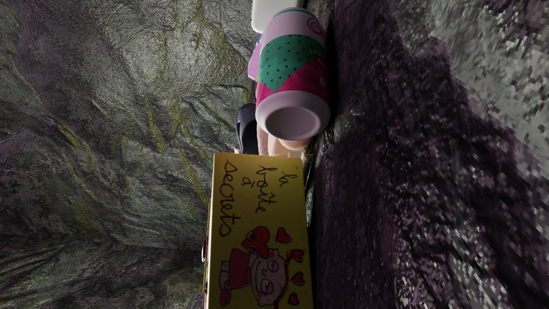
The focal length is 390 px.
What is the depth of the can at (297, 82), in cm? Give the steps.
Opposite edges: (293, 8), (293, 140)
Real size ≈ 16.7 cm
Size in the image = 140 − 8 = 132 px
Depth = focal length × real size ÷ size in the image = 390 × 16.7 ÷ 132 = 49.3 cm
